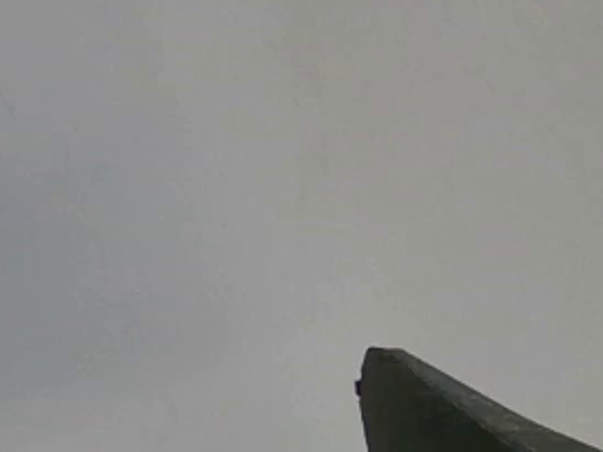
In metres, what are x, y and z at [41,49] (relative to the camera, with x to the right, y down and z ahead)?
(-0.073, -0.050, 0.263)

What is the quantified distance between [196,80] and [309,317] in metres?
0.07

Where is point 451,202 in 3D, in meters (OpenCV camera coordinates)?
(0.037, -0.006, 0.265)

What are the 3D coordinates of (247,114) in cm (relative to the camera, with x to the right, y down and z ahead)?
(-1.6, -3.0, 26.4)

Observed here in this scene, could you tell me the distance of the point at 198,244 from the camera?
25.9 centimetres

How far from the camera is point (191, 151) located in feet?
0.86

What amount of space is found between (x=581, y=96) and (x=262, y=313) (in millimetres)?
100

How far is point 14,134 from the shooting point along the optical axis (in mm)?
259

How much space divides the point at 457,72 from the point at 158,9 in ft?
0.27

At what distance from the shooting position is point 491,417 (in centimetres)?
11.6

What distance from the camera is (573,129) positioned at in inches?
10.60

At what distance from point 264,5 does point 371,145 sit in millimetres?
48

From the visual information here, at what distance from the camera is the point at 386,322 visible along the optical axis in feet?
0.85

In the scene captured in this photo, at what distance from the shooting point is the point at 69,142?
26.0cm

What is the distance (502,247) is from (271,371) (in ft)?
0.22

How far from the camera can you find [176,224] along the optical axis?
0.26 metres

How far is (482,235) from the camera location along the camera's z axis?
26.4cm

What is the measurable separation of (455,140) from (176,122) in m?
0.07
